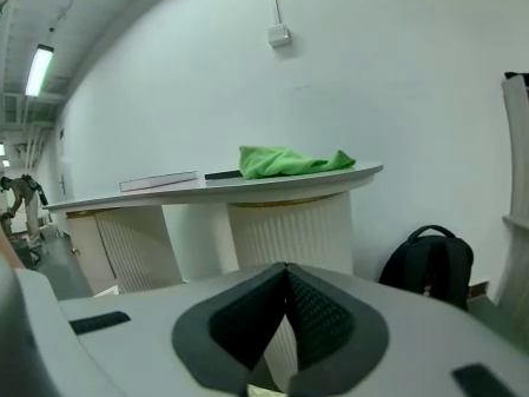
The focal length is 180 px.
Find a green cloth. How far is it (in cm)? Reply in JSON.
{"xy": [290, 160], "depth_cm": 24.4}
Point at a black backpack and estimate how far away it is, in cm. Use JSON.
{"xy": [428, 264], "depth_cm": 41.1}
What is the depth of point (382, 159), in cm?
61.2
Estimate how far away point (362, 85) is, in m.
0.60
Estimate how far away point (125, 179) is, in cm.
101.1
